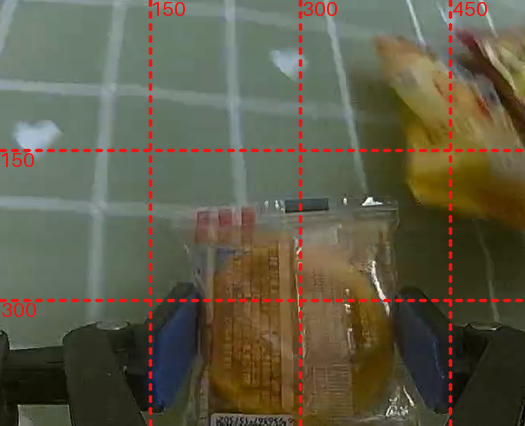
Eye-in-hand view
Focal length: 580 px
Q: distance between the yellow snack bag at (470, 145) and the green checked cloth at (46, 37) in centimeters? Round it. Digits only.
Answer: 17
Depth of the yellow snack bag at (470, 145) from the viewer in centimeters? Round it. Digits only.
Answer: 21
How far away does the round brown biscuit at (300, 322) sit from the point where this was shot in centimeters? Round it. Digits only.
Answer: 13
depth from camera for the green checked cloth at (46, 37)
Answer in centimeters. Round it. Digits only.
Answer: 21
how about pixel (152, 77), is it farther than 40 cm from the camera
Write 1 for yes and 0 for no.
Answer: 0
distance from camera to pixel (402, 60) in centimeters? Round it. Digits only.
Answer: 23
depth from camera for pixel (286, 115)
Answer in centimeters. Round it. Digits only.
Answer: 22
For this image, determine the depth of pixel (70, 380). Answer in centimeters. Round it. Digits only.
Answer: 8
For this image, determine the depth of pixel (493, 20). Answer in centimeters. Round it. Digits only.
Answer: 29
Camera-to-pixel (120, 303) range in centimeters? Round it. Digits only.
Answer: 18
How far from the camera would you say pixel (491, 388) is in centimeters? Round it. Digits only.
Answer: 8
